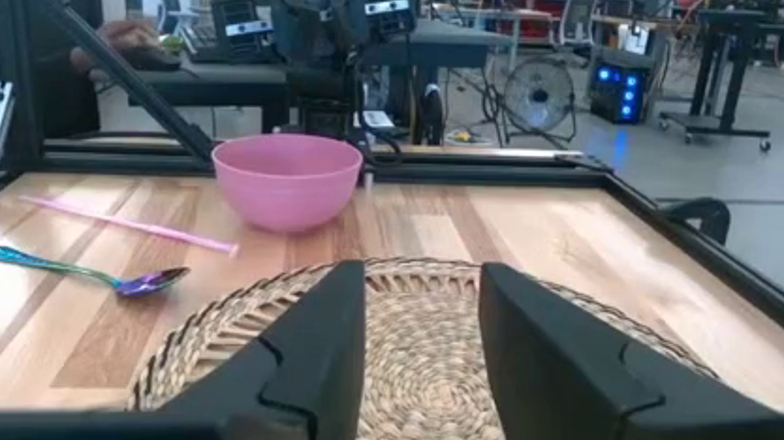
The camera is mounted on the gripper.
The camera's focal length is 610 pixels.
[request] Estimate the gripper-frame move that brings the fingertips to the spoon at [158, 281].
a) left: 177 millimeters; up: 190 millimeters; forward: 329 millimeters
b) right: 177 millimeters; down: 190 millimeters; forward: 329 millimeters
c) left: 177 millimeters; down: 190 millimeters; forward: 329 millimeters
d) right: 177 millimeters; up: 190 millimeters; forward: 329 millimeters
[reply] c) left: 177 millimeters; down: 190 millimeters; forward: 329 millimeters
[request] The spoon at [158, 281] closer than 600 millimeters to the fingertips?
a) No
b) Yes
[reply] b) Yes
